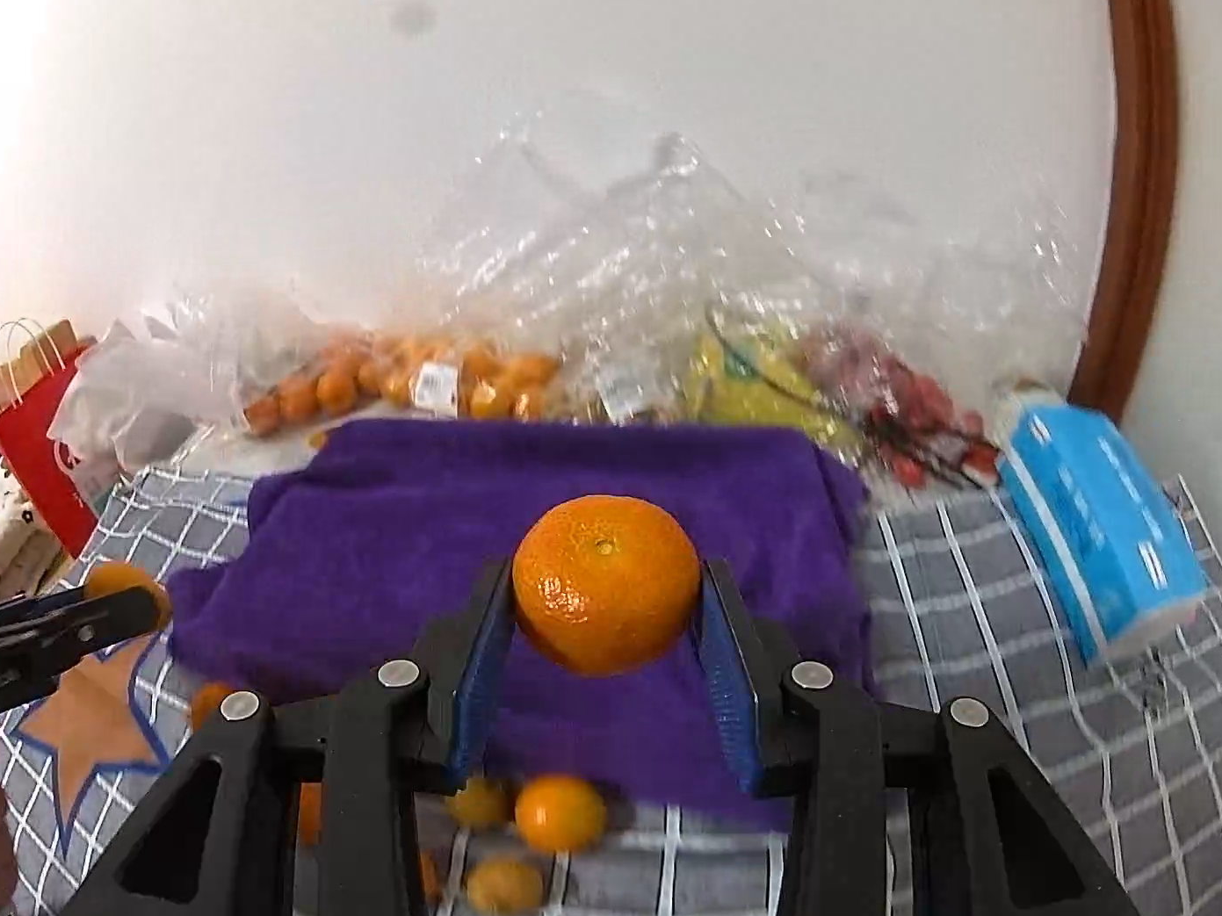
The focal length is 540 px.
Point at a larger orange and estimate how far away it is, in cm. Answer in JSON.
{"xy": [606, 572], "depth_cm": 10.2}
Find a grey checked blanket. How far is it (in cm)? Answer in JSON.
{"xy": [675, 876], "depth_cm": 15.6}
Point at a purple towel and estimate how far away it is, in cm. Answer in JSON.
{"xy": [372, 540], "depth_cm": 31.7}
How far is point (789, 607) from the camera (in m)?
0.233
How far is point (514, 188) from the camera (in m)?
0.359
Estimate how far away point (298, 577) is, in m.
0.275
